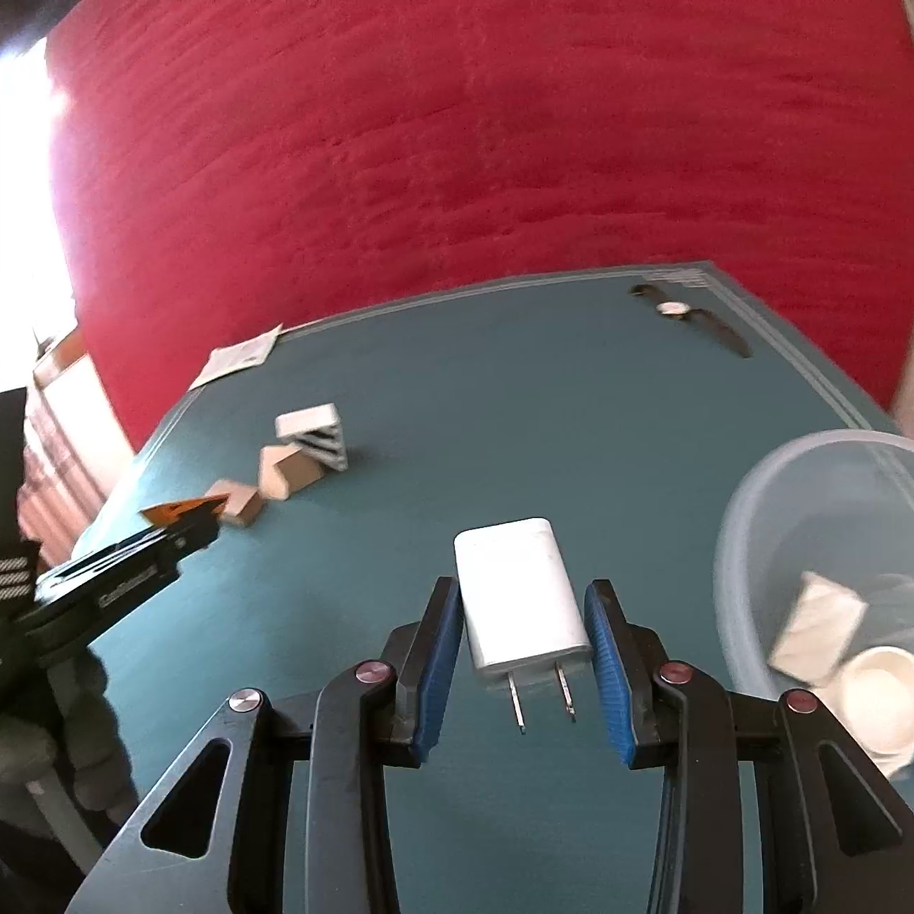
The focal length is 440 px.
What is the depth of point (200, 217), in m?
0.446
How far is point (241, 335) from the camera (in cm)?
57.8
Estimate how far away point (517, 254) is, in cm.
53.5
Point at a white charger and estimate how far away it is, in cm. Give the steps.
Pixel: (525, 626)
Endpoints: (469, 638), (578, 610)
Apparent size = √((578 - 469)² + (638 - 610)²) = 113 px
Real size ≈ 2.8 cm
Depth = focal length · real size / apparent size = 440 · 2.8 / 113 = 10.9 cm
